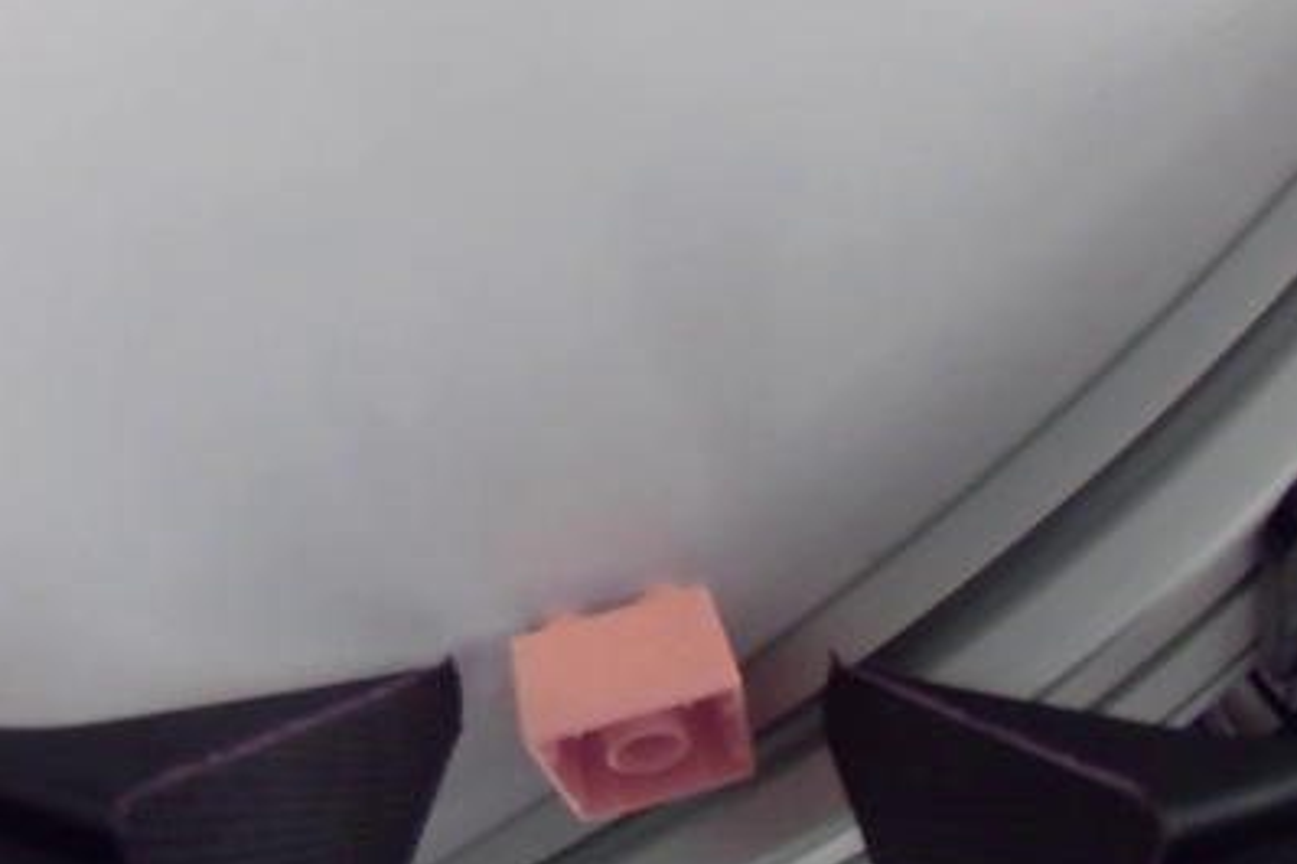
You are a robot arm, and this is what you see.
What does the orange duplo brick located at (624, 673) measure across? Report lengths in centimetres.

3.1 centimetres

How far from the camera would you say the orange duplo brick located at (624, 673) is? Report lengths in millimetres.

102 millimetres

